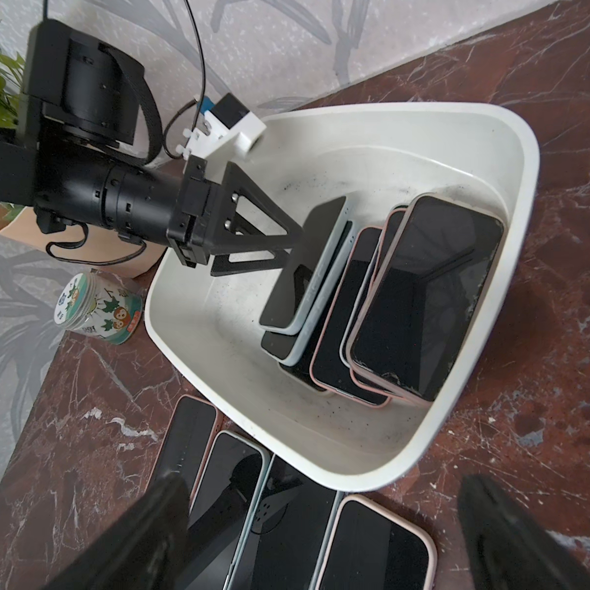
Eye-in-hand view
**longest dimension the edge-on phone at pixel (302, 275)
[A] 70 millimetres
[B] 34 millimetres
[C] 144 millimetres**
[C]

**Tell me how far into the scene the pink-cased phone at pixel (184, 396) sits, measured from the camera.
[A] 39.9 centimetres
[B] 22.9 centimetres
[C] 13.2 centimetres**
[A]

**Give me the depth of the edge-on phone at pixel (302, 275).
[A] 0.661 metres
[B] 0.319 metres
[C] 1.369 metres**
[B]

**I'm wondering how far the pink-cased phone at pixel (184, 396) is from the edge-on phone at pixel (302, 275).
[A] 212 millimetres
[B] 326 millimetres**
[A]

